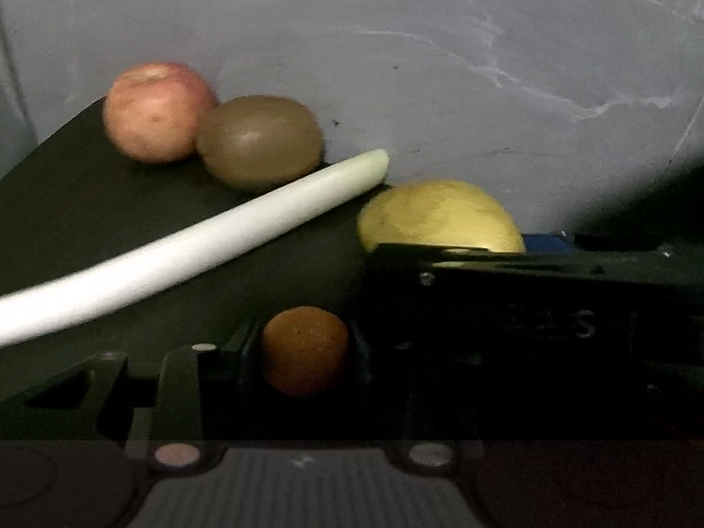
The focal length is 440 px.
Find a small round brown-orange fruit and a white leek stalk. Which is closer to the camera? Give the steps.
Small round brown-orange fruit: pixel (305, 348), depth ≈ 13.1 cm
White leek stalk: pixel (160, 263), depth ≈ 18.6 cm
Compare the depths: 13.1 < 18.6
Closer: small round brown-orange fruit
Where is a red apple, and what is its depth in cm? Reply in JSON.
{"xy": [158, 111], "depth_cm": 22.4}
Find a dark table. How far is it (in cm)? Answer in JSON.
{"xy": [67, 216], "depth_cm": 23.1}
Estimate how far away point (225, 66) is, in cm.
24.9
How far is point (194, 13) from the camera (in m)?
0.229
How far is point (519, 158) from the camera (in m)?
0.197
